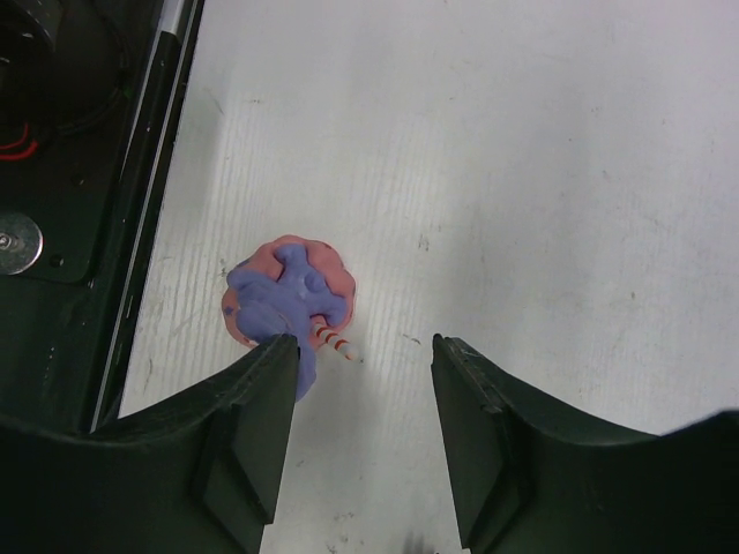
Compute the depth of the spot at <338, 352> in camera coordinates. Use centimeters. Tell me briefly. Relative to the camera, the spot at <338, 352> sits at a depth of 23.8cm.
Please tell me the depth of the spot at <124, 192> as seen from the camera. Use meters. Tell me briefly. The camera sees the spot at <124, 192> at a depth of 0.226m.
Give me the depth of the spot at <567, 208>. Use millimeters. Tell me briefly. The distance between the lens and the spot at <567, 208> is 264mm.
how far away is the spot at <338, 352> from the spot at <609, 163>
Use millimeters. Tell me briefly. The direct distance between the spot at <609, 163> and the spot at <338, 352> works out to 196mm.
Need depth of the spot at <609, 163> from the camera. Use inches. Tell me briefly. The spot at <609, 163> lies at roughly 10.7in from the camera.
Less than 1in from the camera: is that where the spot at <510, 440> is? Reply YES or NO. NO
